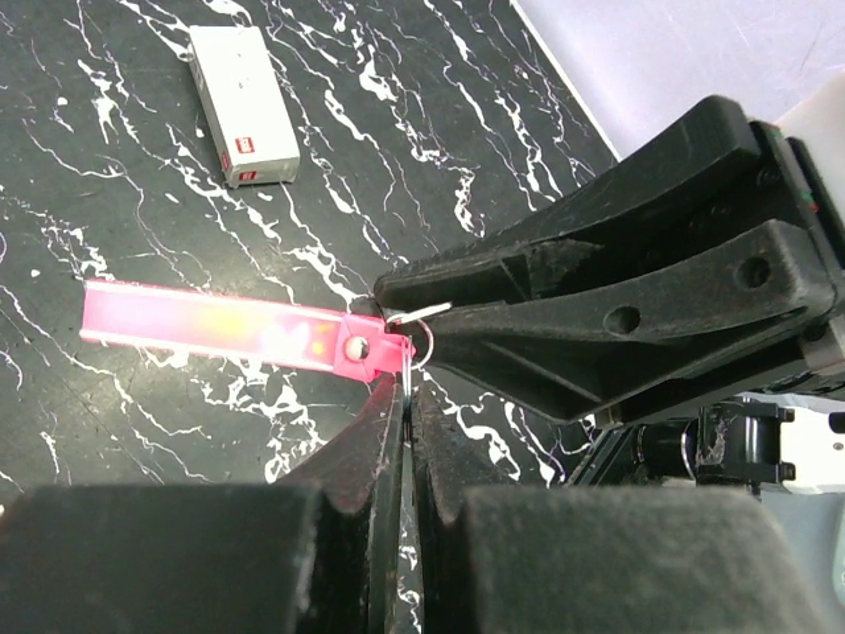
> Compared to the pink tag, which way vertically is the white box located at x=233, y=71 in the image, down or up?
up
> If the pink tag stays put, does the white box located at x=233, y=71 need a nudge closer to the camera or farther from the camera to meet it?
closer
> Compared with the white box located at x=233, y=71, is the gripper farther left? True or false?
false
> Would a leftward move of the gripper carry it toward the pink tag? True or false?
true
